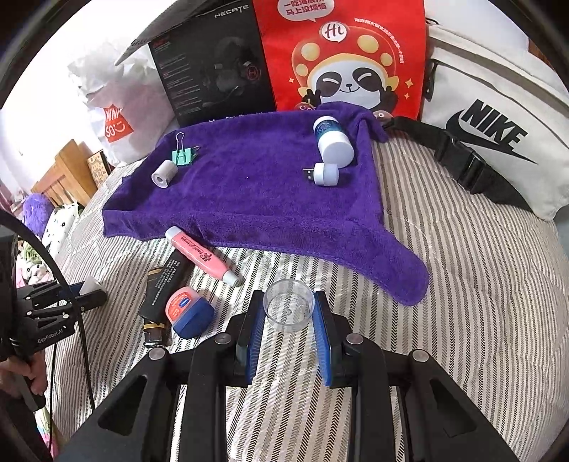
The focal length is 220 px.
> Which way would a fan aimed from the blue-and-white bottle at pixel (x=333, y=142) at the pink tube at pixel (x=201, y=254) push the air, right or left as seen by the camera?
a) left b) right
a) left
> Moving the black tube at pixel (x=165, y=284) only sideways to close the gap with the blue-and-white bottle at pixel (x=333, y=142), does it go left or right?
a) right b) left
a) right
